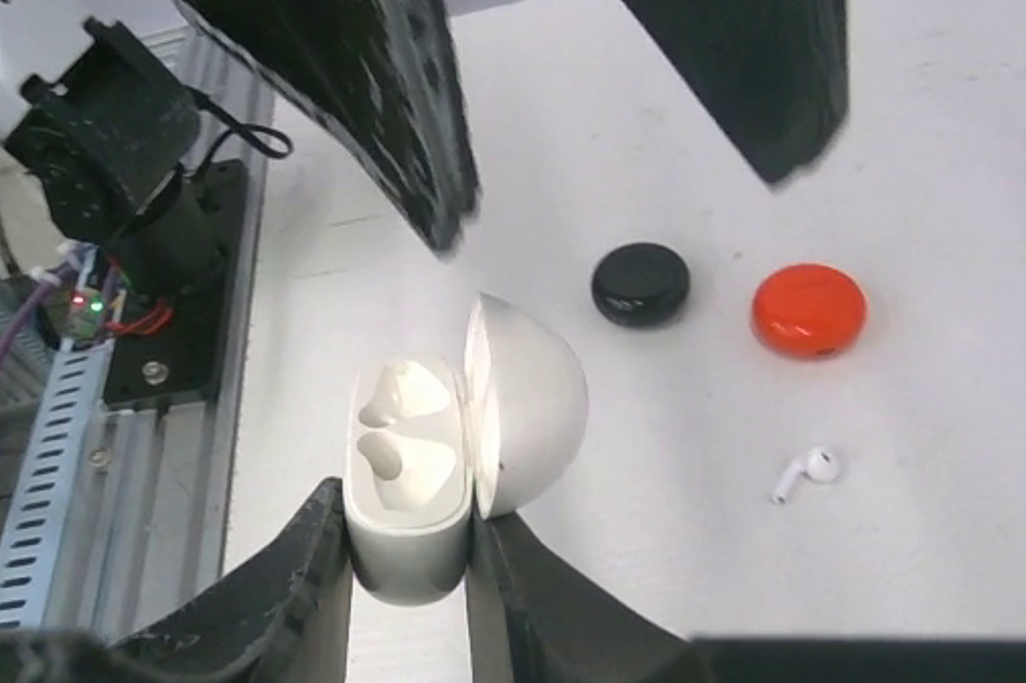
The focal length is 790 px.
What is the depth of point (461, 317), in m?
0.429
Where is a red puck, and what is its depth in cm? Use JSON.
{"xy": [808, 309], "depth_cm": 36.0}
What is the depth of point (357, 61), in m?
0.115
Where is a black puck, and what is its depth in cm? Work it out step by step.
Location: (639, 282)
Opposite edges: (591, 286), (690, 286)
Apparent span = 690 - 591 = 99 px
Actual span ≈ 4.8 cm
Distance = focal length · actual span / apparent span = 790 · 4.8 / 99 = 38.3 cm
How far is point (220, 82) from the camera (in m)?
0.619
